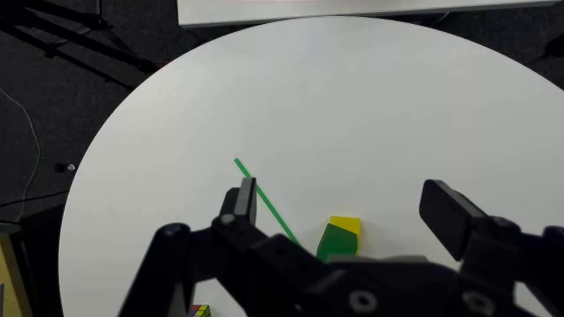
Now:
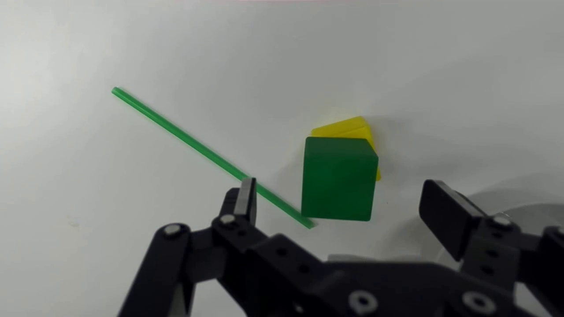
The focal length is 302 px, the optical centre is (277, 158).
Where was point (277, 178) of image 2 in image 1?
[303, 234]
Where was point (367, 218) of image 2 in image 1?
hidden
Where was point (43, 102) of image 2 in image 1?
[193, 151]
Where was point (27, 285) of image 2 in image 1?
[129, 243]
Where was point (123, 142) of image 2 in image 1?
[227, 186]
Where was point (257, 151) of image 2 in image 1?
[298, 216]
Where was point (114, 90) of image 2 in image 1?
[235, 159]
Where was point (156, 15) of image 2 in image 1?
[273, 134]
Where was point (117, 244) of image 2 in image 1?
hidden
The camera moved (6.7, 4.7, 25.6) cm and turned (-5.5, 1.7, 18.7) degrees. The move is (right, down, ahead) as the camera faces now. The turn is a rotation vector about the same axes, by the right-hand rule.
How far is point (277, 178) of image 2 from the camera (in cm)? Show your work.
Match in image 1: (303, 234)
Lens distortion: small
With the camera's turn undone = (303, 234) rotated by (5.5, -1.7, -18.7) degrees = (312, 194)
Shift in x = 312 - 277 = 35 px
Pixels from centre = 312 - 277 = 35 px
Depth = (focal length × move right - pixels from centre × move ahead) / shift = (302 × 6.7 - 35 × 25.6) / 35 = (2023.4 - 896) / 35 = 1127.4 / 35 = 32.2 cm
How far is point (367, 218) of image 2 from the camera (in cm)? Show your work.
Match in image 1: hidden, so can't triangulate
Depth ≈ 21.3 cm
